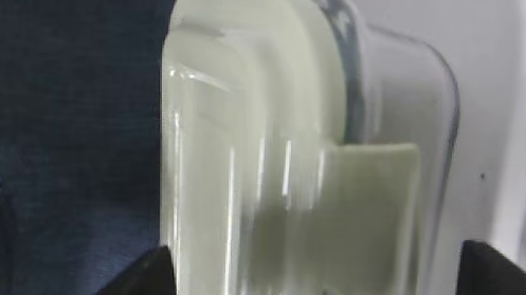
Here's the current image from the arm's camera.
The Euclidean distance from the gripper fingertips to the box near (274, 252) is 1.1 cm.
